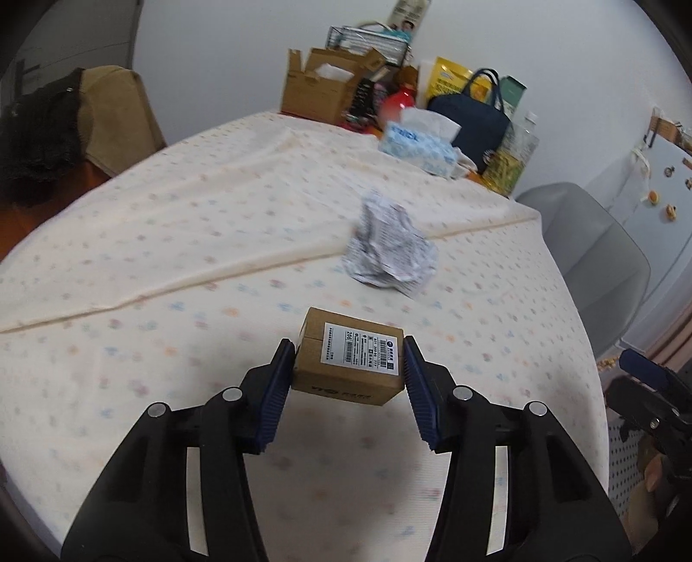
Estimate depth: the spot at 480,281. 25.9 centimeters
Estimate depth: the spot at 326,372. 9.9 centimeters
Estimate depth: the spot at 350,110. 71.0 centimeters
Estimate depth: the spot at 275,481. 9.9 centimeters
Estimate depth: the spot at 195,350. 13.5 centimeters
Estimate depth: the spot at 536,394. 17.4 centimeters
